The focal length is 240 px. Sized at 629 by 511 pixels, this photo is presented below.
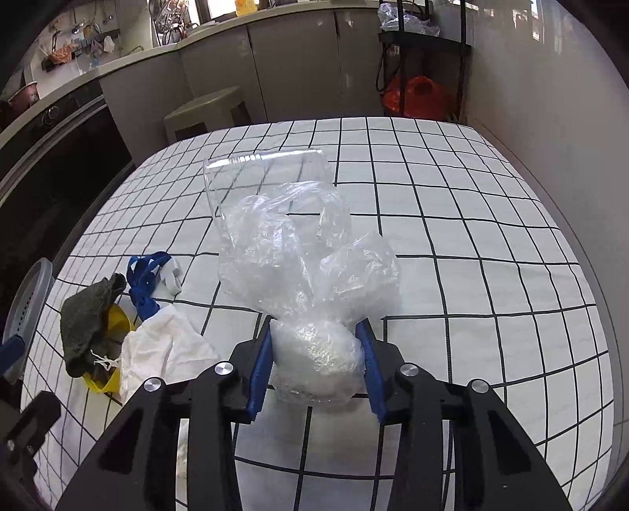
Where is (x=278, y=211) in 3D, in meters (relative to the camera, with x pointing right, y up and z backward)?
(-0.020, 0.031, -0.126)

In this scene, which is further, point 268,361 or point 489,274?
point 489,274

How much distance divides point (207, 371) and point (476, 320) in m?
0.152

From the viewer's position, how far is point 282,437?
0.345 feet

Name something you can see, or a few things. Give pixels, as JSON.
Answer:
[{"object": "clear plastic bag", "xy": [314, 353]}]

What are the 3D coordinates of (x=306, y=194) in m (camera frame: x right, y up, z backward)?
(-0.006, 0.042, -0.131)

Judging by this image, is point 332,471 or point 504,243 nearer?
point 332,471

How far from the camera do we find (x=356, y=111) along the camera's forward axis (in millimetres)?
869

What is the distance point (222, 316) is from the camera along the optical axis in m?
0.154

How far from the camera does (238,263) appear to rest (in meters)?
0.114

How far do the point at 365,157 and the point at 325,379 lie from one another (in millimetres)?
244

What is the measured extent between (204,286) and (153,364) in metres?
0.072

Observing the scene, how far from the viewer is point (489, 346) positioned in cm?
11.7

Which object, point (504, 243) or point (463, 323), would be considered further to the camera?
point (504, 243)

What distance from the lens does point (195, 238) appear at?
206 millimetres

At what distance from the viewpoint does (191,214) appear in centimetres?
23.1

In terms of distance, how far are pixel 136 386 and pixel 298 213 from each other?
5.60 inches

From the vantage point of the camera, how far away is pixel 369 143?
278 millimetres
